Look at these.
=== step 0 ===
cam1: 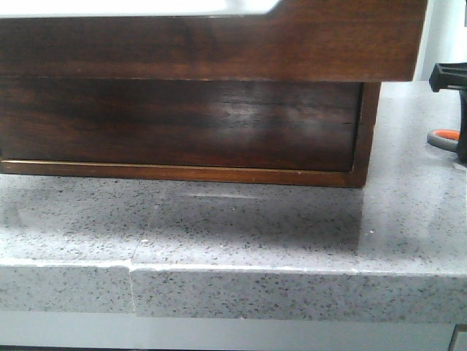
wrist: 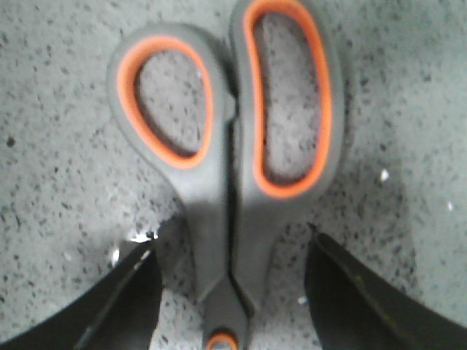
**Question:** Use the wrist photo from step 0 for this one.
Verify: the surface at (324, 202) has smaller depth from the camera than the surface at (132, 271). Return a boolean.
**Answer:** false

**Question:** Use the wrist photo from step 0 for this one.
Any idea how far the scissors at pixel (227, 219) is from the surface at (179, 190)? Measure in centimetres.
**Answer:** 1.8 centimetres

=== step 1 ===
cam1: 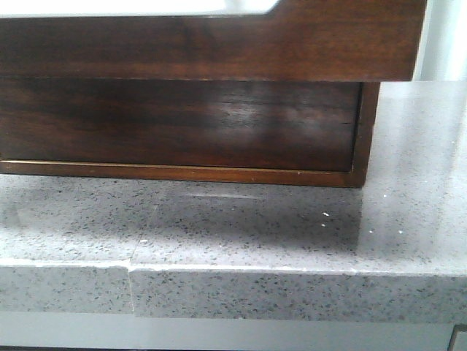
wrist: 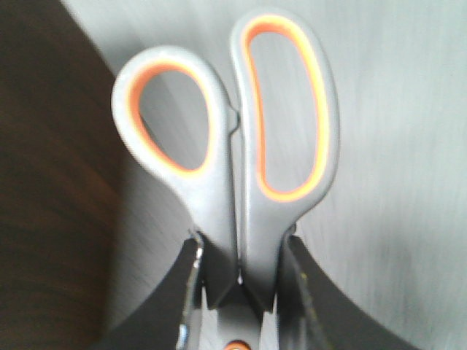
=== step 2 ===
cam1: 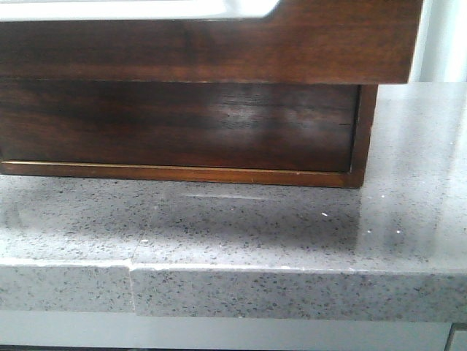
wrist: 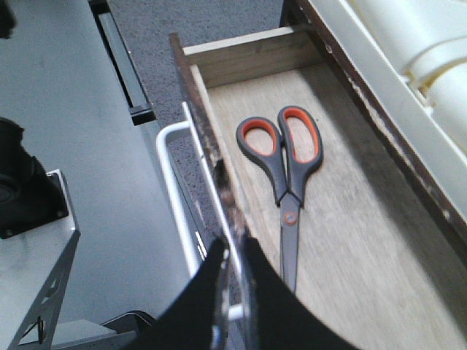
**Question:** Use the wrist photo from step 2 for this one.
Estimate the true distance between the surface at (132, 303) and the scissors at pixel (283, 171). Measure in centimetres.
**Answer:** 101.6 centimetres

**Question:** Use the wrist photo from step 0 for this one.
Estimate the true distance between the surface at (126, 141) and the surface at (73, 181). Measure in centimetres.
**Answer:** 2.4 centimetres

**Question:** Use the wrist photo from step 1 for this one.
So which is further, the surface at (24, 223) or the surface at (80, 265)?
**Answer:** the surface at (80, 265)

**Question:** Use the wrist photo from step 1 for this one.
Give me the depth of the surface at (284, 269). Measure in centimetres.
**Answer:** 9.5 centimetres

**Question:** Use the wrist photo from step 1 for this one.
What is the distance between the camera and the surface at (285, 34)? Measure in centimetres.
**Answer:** 11.6 centimetres

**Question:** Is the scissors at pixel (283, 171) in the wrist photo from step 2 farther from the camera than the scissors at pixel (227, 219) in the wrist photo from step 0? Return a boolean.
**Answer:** true

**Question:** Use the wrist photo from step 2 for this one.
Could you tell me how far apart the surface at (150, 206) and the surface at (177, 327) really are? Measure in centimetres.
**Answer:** 129.4 centimetres

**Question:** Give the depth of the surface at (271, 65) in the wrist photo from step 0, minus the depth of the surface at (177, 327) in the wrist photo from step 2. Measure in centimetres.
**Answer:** 5.1 centimetres

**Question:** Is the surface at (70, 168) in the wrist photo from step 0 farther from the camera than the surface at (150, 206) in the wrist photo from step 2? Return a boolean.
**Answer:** false

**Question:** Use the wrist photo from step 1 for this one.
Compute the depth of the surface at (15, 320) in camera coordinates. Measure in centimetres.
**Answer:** 20.1 centimetres

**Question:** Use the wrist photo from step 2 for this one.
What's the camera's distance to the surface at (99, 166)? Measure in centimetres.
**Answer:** 140.3 centimetres

